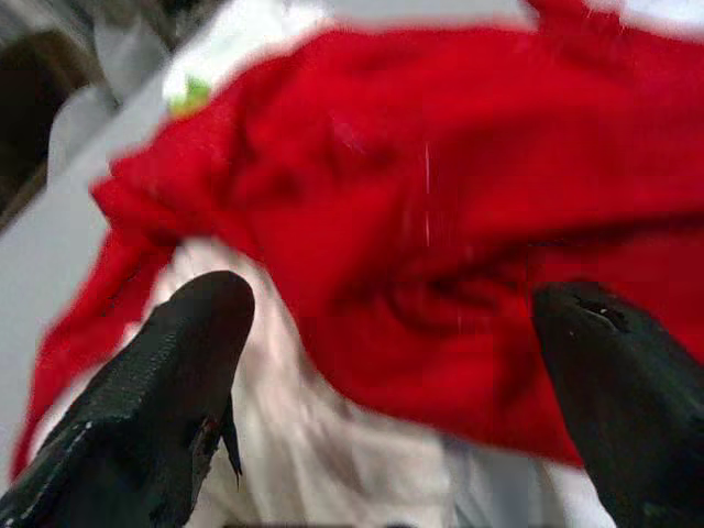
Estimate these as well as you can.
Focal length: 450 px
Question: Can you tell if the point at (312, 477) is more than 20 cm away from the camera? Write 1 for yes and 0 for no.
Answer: 0

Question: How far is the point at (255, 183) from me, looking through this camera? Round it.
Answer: Around 15 cm.

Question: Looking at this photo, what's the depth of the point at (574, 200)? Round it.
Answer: 12 cm from the camera.

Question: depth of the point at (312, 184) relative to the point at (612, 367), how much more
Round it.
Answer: It's 8 cm farther away.

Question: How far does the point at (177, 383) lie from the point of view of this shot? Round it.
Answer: 7 cm from the camera.

